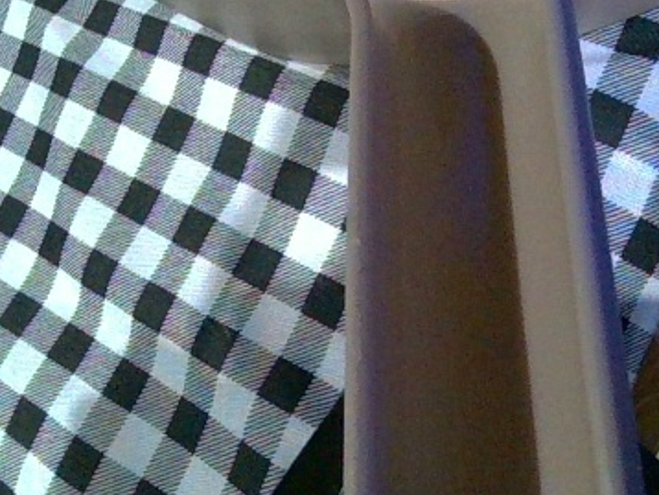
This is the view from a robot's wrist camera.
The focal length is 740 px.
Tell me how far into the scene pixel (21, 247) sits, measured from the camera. about 20.7cm
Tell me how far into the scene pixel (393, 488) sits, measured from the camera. about 7.5cm
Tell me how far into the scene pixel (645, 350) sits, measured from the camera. about 15.5cm
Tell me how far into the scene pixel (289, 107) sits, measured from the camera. about 17.8cm
